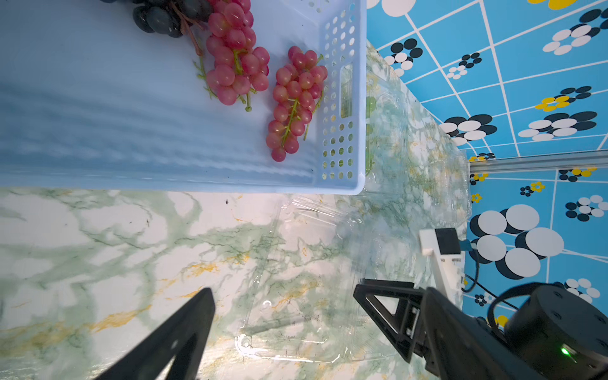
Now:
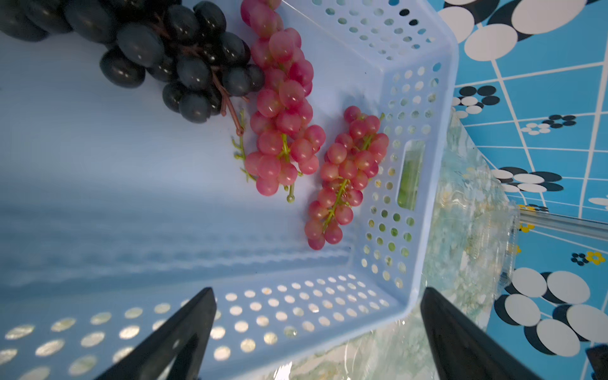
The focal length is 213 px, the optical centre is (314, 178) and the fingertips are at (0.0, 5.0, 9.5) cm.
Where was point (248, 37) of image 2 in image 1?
out of view
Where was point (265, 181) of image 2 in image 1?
[223, 89]
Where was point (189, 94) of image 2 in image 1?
[153, 7]
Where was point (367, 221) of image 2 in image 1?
[322, 143]
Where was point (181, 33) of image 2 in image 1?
out of view
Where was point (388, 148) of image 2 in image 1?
[327, 76]
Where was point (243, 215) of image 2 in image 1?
[210, 125]
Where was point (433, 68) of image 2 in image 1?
[350, 8]
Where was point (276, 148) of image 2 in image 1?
[229, 59]
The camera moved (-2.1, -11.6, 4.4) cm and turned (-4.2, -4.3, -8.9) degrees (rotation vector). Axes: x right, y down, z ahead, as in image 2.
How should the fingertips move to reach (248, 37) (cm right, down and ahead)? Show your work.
In image 1: out of view, so can't triangulate
Depth ≈ 17.6 cm
Right of the camera ≈ -5.5 cm
Down from the camera ≈ -11.0 cm
From the fingertips = (right, down, depth) − fingertips = (-5.5, -11.0, 17.6) − (0.0, 5.0, 9.5) = (-5.5, -16.0, 8.1) cm
If I closed now, would that point be between the fingertips? no
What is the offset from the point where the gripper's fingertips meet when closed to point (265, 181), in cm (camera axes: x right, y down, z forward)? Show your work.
In image 1: (223, 89)
Lens distortion: small
Without the rotation = (223, 89) rotated by (4.2, 4.3, 8.9) degrees = (254, 61)
Disparity in y = 61 − 181 = -120 px
Pixels from centre = 61 − 178 = -117 px
Depth = (focal length × move down − pixels from centre × move ahead) ÷ disparity = (213 × (-11.6) − (-117) × 4.4) ÷ (-120) = (-2470.8 − (-514.8)) ÷ (-120) = -1956 ÷ (-120) = 16.3 cm
Right of the camera = (x − centre x) × depth ÷ focal length = (265 − 314) × 16.3 ÷ 213 = -3.7 cm
Down from the camera = (y − centre y) × depth ÷ focal length = (181 − 178) × 16.3 ÷ 213 = 0.2 cm
From the fingertips = (right, down, depth) − fingertips = (-3.7, 0.2, 16.3) − (0.0, 5.0, 9.5) = (-3.7, -4.8, 6.8) cm
If I closed now, would that point be between the fingertips? no
